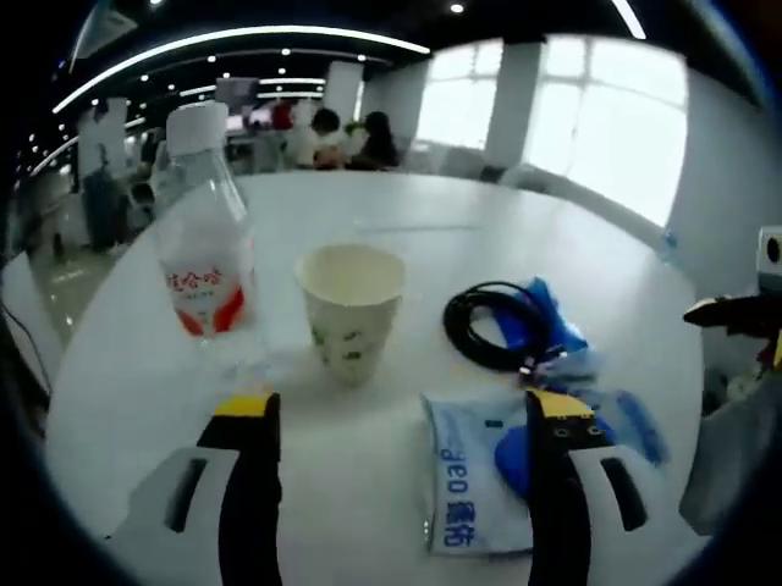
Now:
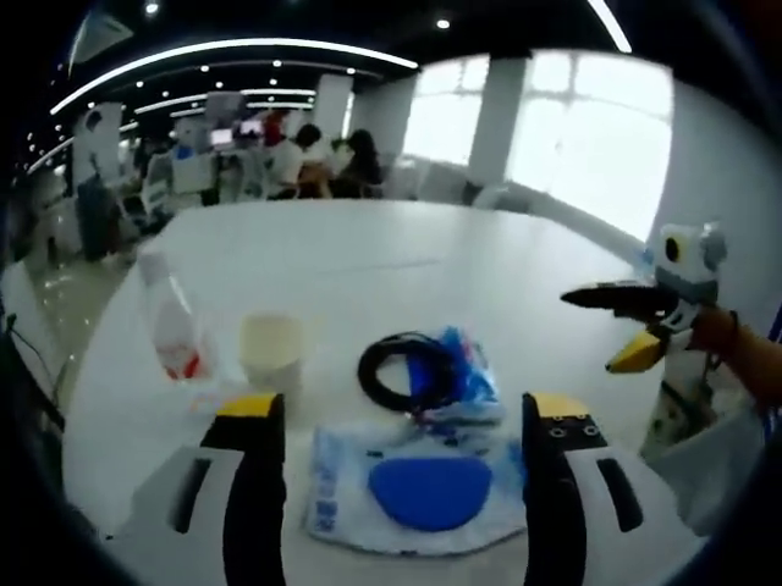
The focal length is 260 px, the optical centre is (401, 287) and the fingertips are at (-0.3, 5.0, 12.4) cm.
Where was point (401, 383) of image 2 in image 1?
[497, 336]
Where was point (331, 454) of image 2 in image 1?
[451, 430]
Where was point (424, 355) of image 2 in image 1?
[514, 307]
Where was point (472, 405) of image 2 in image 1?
[578, 357]
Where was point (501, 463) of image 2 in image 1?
[617, 418]
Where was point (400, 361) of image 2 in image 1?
[487, 314]
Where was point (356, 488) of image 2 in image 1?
[485, 473]
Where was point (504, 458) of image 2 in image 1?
[617, 413]
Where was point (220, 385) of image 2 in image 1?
[264, 353]
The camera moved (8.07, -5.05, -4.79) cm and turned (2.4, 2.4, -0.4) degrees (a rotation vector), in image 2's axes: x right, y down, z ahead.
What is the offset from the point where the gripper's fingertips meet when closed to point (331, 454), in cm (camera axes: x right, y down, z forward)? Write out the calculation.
Match in image 1: (451, 430)
Lens distortion: too large to triangulate
Depth by eye ≈ 18.0 cm
Right of the camera ≈ -5.9 cm
Down from the camera ≈ 14.1 cm
Offset = (right, down, depth) - fingertips = (-5.9, 14.1, 18.0) - (-0.3, 5.0, 12.4) = (-5.6, 9.1, 5.6) cm
Between the fingers? no
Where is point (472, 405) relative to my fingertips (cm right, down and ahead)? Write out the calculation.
Match in image 1: (578, 357)
Lens distortion: too large to triangulate
Depth by eye ≈ 23.9 cm
Right of the camera ≈ 7.2 cm
Down from the camera ≈ 12.1 cm
Offset = (right, down, depth) - fingertips = (7.2, 12.1, 23.9) - (-0.3, 5.0, 12.4) = (7.5, 7.1, 11.5) cm
Between the fingers? no
